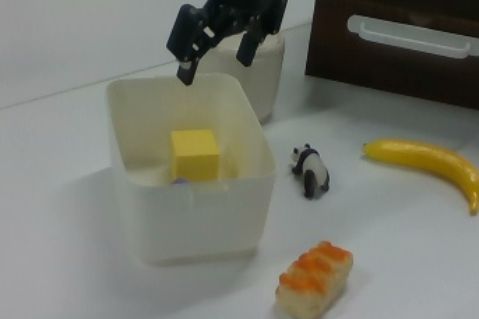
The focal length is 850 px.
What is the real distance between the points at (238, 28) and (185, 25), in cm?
7.5
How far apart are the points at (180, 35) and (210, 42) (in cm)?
3.6
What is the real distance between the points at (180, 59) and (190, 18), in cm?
5.0
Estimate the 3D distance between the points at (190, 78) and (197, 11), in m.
0.091
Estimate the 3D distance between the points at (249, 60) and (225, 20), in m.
0.102
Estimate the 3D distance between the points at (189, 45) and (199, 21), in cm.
3.2
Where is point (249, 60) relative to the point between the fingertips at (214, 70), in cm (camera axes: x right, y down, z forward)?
4.1, -1.2, 1.6
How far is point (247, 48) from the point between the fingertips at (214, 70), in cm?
4.9
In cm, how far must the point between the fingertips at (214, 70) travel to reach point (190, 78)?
4.9
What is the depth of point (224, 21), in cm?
91.8
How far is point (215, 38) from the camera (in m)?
0.919
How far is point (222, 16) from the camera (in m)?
0.910
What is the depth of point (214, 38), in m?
0.919
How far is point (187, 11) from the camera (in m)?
0.889
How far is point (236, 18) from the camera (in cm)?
91.7
